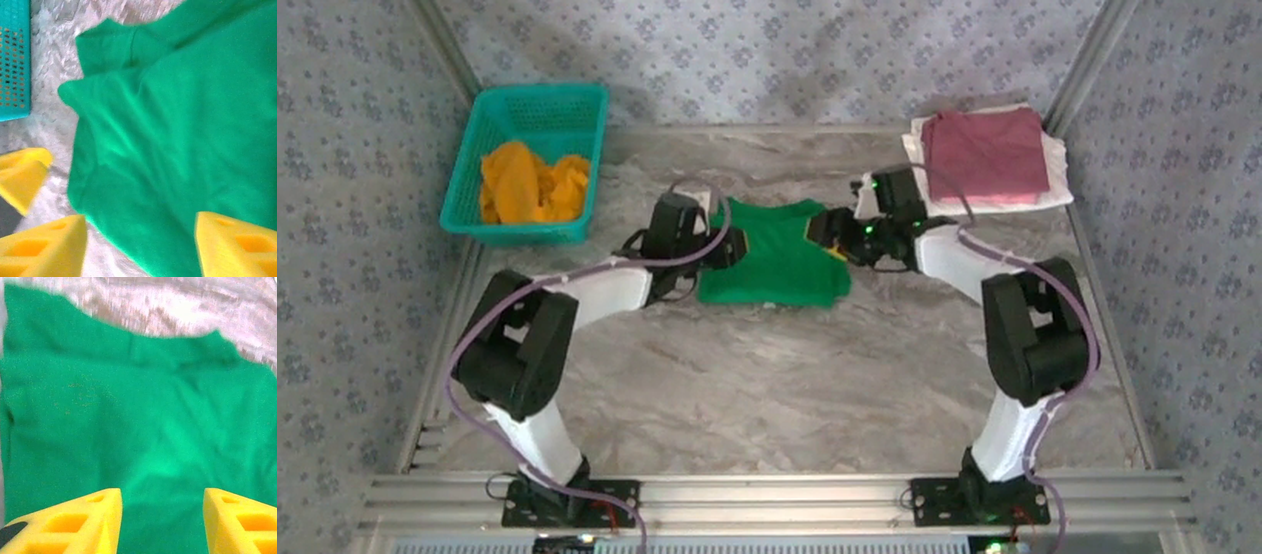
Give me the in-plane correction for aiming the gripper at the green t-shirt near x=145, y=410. left by 1.2 centimetres, up by 0.6 centimetres
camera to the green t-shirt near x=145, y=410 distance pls approx. 16.2 centimetres
